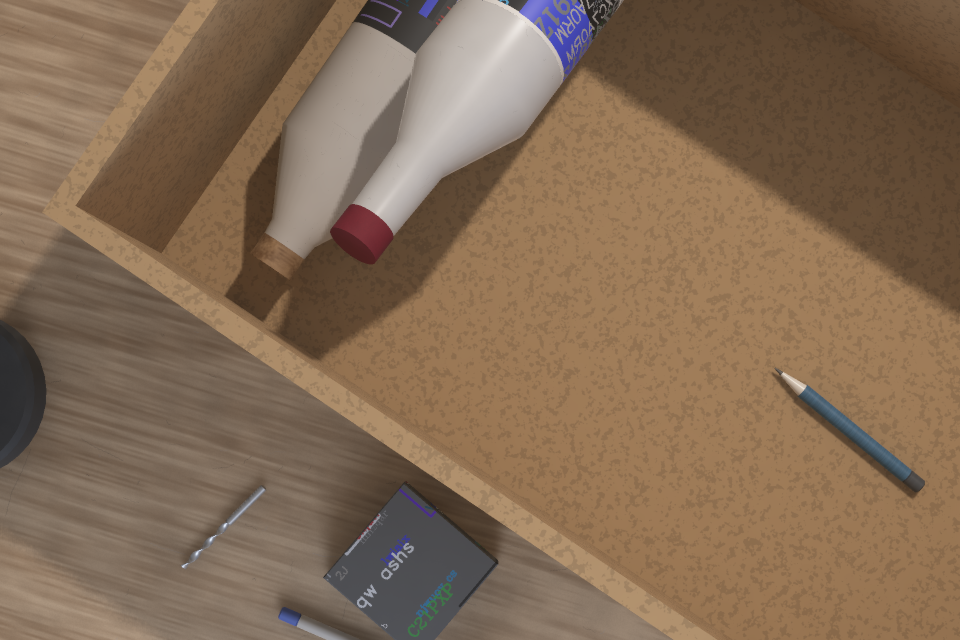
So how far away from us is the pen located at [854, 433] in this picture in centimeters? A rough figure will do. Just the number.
99
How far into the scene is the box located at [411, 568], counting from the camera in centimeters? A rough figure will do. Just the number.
97
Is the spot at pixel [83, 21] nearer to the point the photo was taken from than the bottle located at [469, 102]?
No
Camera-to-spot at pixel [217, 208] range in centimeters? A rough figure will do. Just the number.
101
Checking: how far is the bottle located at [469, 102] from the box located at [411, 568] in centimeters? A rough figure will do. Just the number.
31
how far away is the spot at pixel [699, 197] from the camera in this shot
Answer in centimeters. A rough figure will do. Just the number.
101
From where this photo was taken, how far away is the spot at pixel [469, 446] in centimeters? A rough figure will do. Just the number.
100
